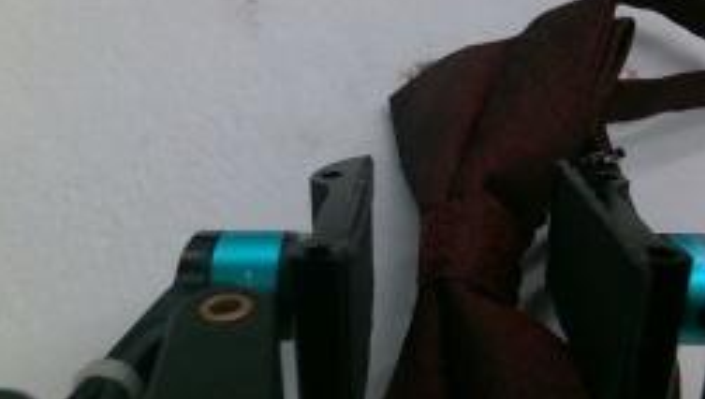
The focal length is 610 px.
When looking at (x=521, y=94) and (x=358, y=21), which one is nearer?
(x=521, y=94)

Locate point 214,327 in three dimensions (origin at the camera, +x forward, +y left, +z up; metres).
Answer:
(0.068, 0.015, -0.014)

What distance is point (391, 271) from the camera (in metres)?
0.115

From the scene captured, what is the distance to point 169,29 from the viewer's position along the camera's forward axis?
16.4 centimetres

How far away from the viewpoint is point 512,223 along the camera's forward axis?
0.328 ft

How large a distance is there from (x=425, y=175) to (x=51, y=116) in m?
0.091

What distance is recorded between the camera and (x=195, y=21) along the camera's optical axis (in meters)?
0.167

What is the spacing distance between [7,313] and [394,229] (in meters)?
0.076

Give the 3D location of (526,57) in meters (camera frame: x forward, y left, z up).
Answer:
(0.115, -0.034, 0.028)

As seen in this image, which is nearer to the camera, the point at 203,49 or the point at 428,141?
the point at 428,141

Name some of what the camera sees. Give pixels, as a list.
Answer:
- dark red bow tie [512, 307]

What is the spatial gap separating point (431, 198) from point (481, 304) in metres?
0.026

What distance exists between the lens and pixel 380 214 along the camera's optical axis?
0.435 ft

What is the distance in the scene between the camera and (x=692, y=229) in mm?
142

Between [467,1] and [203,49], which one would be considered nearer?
[203,49]

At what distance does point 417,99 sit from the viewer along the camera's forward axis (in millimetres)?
134

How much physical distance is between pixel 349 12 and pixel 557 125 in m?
0.089

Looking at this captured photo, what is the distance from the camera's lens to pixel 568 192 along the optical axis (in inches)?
3.63
